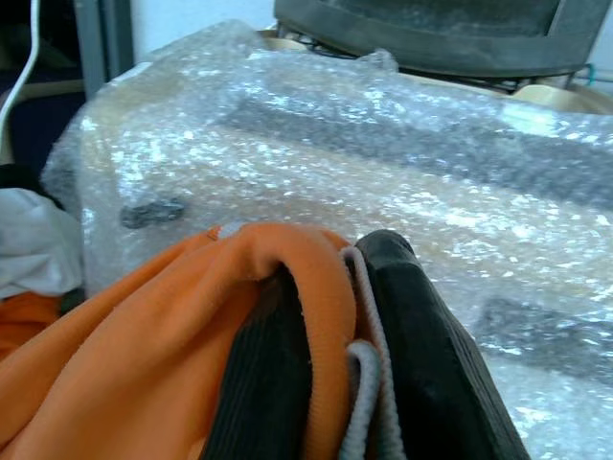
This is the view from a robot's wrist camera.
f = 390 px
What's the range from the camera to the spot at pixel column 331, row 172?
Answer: Approximately 0.261 m.
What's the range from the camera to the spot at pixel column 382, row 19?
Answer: Approximately 0.549 m.
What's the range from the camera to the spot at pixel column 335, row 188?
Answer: Approximately 0.262 m.
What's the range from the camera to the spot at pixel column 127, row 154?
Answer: Approximately 0.295 m.
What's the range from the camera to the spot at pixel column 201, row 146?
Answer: Approximately 0.285 m.
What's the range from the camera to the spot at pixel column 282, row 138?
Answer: Approximately 0.268 m.
